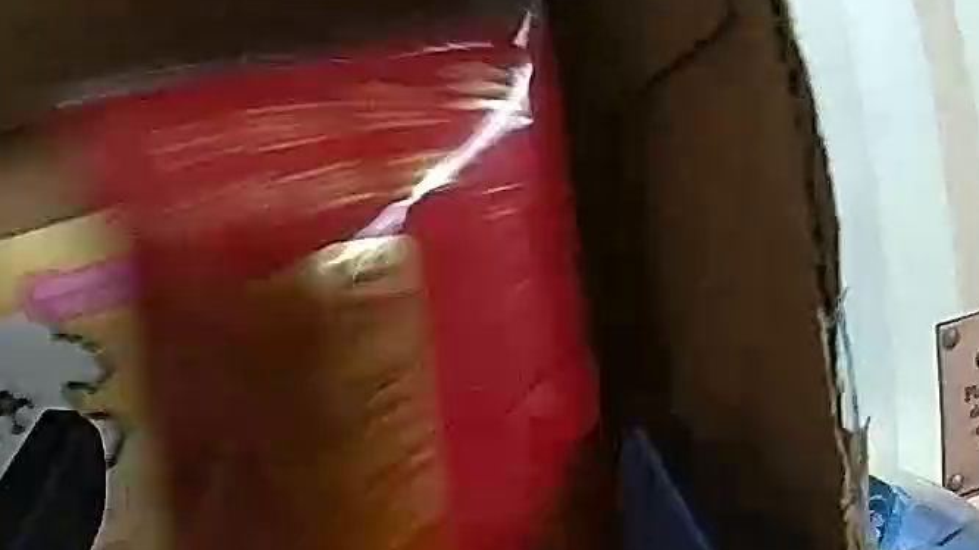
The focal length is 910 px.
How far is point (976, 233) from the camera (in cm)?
18.5
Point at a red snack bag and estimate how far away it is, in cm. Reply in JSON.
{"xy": [352, 231], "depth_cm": 12.8}
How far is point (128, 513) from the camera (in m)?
0.142
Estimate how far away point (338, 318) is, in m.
0.128
